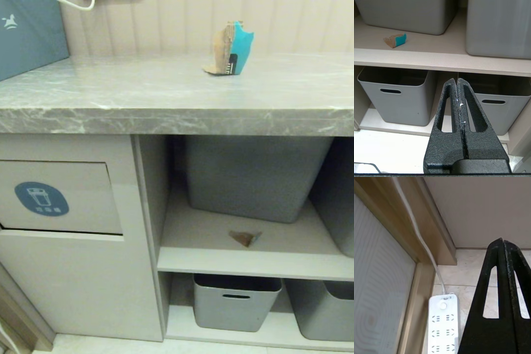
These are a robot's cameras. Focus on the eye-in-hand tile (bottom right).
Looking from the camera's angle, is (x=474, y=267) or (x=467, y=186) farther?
(x=474, y=267)

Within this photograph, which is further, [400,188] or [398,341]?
[398,341]

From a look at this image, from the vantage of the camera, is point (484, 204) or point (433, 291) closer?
point (484, 204)

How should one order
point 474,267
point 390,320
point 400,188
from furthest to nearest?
point 474,267
point 390,320
point 400,188

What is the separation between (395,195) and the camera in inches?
20.02

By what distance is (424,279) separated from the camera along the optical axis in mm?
755

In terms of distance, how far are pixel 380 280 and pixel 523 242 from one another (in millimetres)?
431

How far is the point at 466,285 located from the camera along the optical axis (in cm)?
77.6

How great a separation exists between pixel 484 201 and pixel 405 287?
0.320 meters

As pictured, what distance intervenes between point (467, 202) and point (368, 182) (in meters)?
0.228

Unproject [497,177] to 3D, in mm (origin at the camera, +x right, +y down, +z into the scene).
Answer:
(115, -185, 478)

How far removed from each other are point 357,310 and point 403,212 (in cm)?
23.3

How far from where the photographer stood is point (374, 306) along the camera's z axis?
54.0 cm

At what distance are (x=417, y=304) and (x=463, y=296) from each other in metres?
0.148

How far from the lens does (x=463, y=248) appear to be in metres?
0.825

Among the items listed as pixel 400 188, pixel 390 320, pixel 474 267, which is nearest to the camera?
pixel 400 188

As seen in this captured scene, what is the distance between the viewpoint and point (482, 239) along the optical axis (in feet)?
2.427

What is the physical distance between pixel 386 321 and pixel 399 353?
0.108 meters

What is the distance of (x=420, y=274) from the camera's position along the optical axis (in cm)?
73.2

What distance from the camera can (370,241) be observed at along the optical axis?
0.516 metres

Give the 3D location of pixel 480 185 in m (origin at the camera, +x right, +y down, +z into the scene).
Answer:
(0.084, -0.177, 0.512)

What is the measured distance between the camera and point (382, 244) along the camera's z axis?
562 millimetres

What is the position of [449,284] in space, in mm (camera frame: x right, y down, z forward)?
(25, 63, 798)
